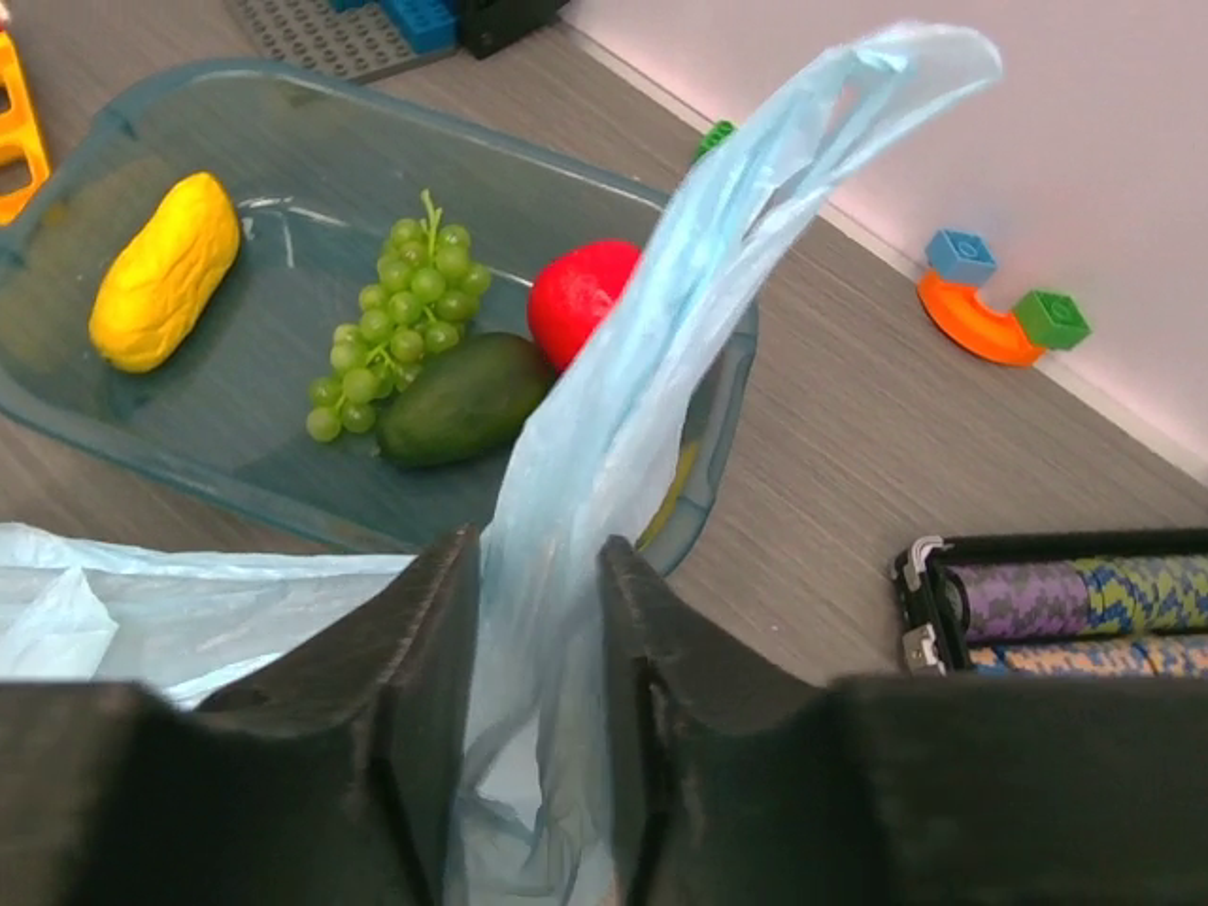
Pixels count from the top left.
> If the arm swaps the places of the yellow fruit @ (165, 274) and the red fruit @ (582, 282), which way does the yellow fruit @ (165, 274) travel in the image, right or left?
right
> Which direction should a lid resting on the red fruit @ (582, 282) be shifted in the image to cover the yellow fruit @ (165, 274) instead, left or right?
left
